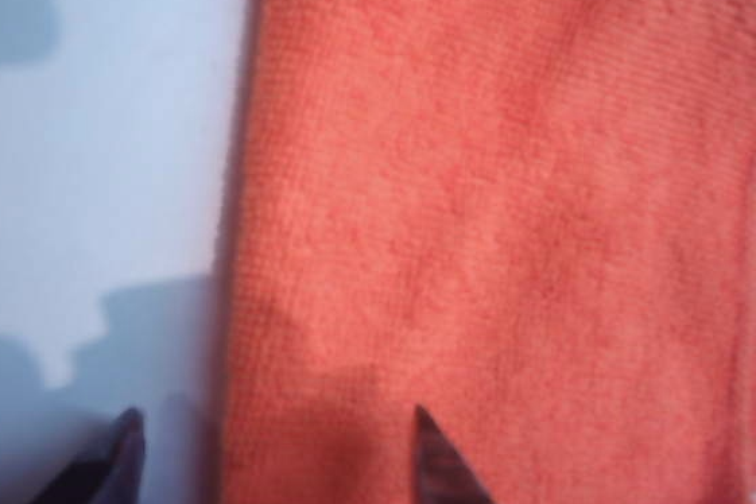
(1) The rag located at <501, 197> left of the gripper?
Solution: no
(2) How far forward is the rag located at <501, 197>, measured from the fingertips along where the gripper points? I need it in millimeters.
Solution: 46 mm
